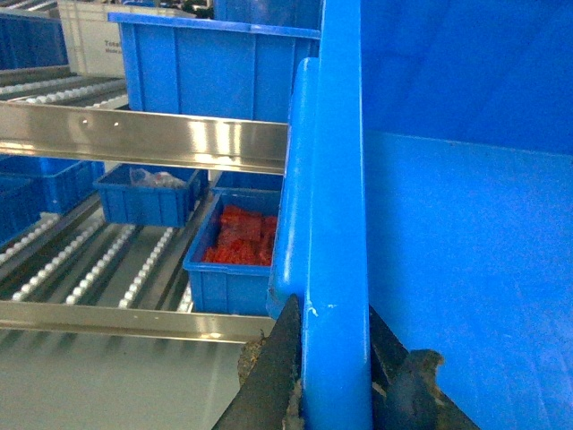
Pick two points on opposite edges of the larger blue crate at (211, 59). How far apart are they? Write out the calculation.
Actual size ≈ 15.0 cm
Edge pixels: (207, 116), (214, 21)
Size in the image = √((214 − 207)² + (116 − 21)²) = 95 px
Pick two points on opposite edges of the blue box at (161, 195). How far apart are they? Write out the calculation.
Actual size ≈ 33.4 cm
Edge pixels: (100, 192), (197, 198)
Size in the image = √((197 − 100)² + (198 − 192)²) = 97 px
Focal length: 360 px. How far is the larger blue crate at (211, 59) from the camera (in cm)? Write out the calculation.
Distance from the camera = focal length × actual size / size in the image = 360 × 15.0 / 95 = 56.8 cm
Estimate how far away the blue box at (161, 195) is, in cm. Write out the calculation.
Distance from the camera = focal length × actual size / size in the image = 360 × 33.4 / 97 = 124.0 cm
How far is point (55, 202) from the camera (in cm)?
134.9
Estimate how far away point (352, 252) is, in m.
0.088
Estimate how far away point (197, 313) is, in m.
0.949
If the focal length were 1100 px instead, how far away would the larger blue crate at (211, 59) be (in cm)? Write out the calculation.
Distance from the camera = focal length × actual size / size in the image = 1100 × 15.0 / 95 = 173.7 cm
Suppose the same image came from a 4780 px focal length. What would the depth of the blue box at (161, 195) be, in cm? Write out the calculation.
Distance from the camera = focal length × actual size / size in the image = 4780 × 33.4 / 97 = 1645.9 cm
